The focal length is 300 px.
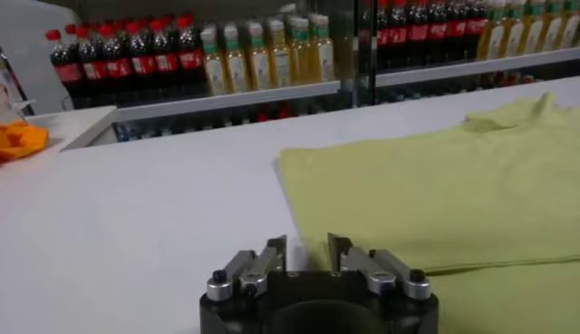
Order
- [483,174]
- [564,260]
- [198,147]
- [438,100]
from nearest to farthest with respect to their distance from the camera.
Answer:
1. [564,260]
2. [483,174]
3. [198,147]
4. [438,100]

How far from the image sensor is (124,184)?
360mm

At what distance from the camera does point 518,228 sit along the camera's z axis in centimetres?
23.7

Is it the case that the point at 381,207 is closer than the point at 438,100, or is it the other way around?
the point at 381,207

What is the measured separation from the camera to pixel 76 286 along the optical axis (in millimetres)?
228

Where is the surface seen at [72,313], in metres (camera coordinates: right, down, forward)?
(-0.152, 0.098, 0.206)

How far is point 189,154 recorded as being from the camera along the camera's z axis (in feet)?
1.372

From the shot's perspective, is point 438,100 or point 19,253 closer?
point 19,253

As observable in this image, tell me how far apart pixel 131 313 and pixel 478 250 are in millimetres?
251

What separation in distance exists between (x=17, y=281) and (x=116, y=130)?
103.5 cm

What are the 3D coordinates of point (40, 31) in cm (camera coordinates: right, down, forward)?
(-75.9, -42.5, 90.0)

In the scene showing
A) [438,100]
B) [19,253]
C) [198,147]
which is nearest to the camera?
[19,253]

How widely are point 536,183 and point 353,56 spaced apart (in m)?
0.705

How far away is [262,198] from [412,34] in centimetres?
95.8

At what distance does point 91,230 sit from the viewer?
0.287 m

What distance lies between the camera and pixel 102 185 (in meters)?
0.363

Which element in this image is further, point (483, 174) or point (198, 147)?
point (198, 147)

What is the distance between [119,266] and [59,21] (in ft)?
3.822

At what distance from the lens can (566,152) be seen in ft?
1.101

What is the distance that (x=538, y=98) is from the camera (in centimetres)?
48.9

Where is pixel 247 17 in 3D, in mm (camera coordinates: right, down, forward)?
(-165, -597, 1157)

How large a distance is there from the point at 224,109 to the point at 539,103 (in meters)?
0.952

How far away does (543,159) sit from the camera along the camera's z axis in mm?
326
